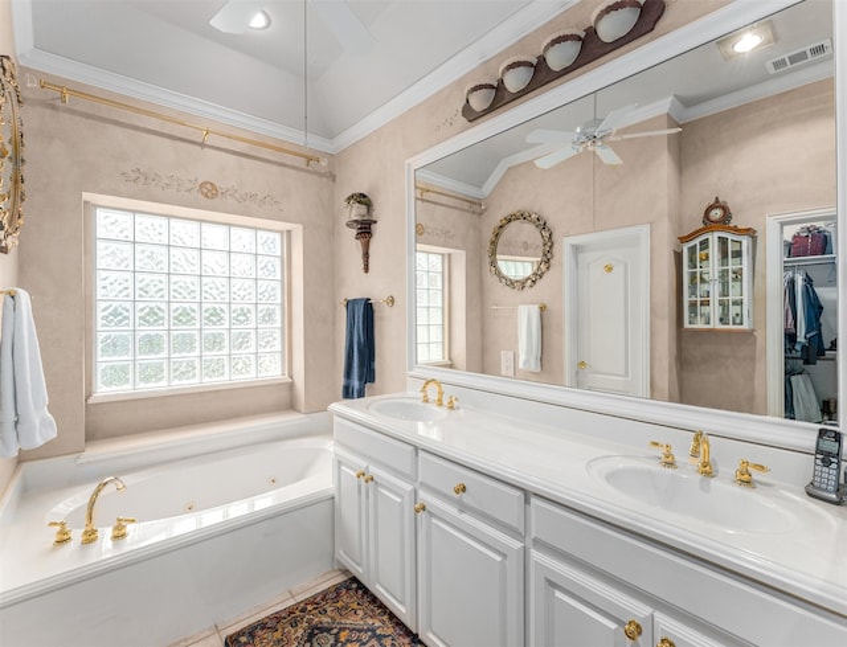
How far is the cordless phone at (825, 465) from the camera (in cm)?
104.2
